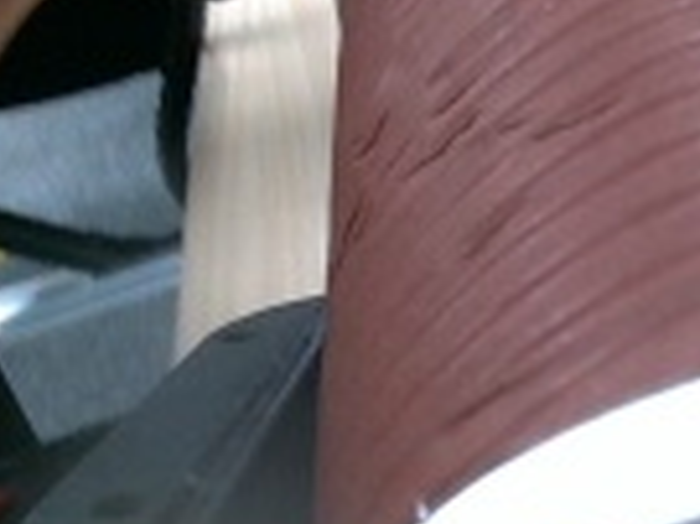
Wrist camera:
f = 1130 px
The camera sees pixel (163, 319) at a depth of 136 cm.
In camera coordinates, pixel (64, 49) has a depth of 153 cm.
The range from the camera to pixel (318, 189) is 29 cm.
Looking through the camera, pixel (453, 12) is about 8 cm away.
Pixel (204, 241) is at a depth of 29 cm.
